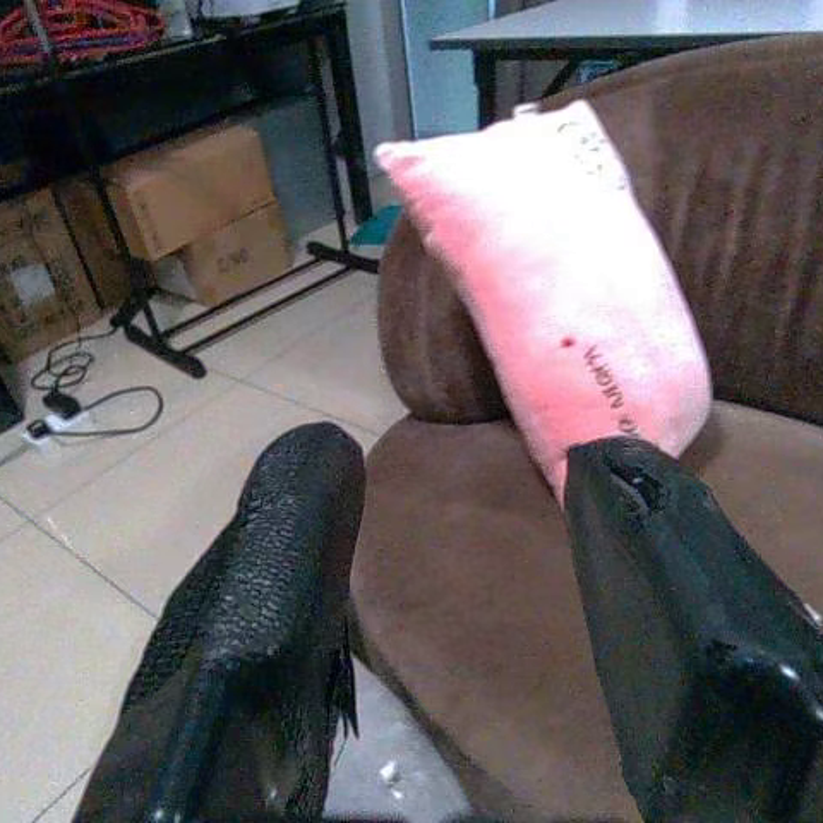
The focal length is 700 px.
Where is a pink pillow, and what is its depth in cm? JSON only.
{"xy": [559, 290], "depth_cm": 59.8}
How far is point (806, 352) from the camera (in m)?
0.728
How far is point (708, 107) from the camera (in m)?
0.740
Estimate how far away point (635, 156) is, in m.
0.763
